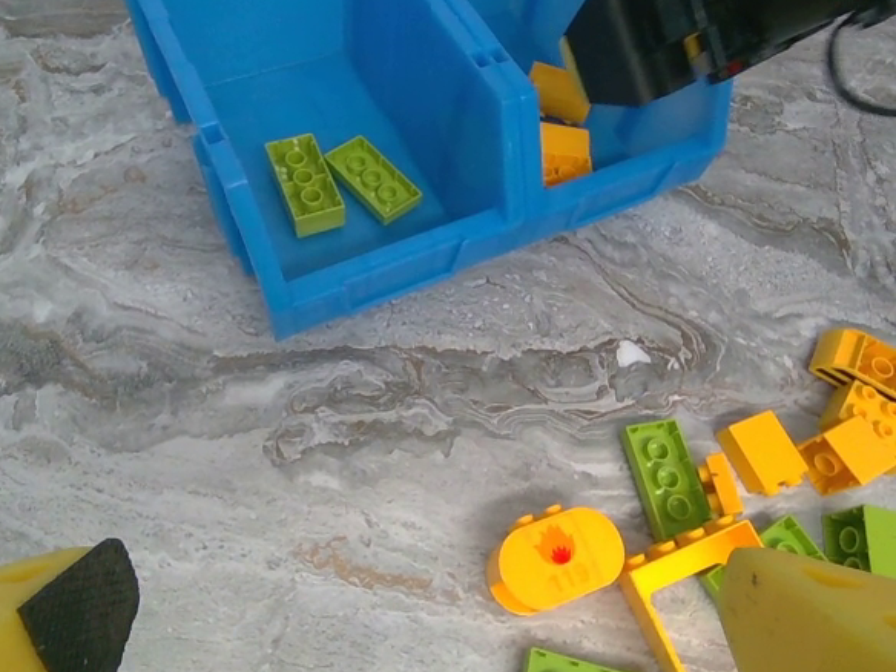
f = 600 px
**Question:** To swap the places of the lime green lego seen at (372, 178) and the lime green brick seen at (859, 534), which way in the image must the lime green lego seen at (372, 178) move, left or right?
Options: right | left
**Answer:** right

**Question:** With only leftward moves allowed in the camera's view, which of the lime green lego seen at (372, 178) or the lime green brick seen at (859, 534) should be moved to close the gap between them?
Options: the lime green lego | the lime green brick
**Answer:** the lime green brick

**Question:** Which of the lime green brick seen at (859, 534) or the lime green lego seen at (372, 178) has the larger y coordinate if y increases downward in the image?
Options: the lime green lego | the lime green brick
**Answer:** the lime green brick

